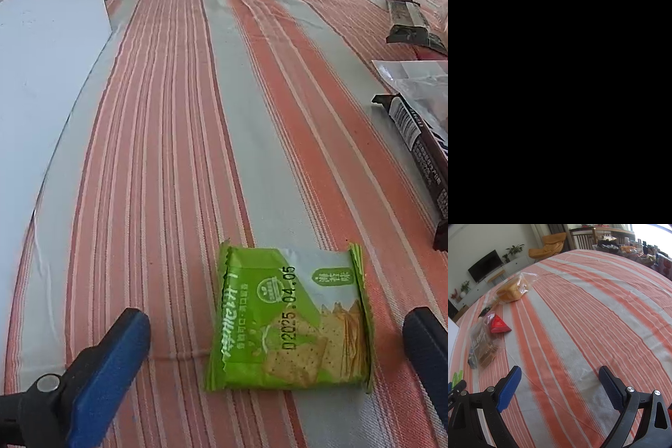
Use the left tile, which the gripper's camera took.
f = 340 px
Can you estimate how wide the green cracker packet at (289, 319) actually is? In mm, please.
51 millimetres
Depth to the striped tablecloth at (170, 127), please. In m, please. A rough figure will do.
0.18 metres
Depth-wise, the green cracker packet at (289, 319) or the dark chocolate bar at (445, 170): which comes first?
the green cracker packet
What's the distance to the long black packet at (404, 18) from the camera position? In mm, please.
243 millimetres
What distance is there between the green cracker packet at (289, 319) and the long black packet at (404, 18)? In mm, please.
271 millimetres
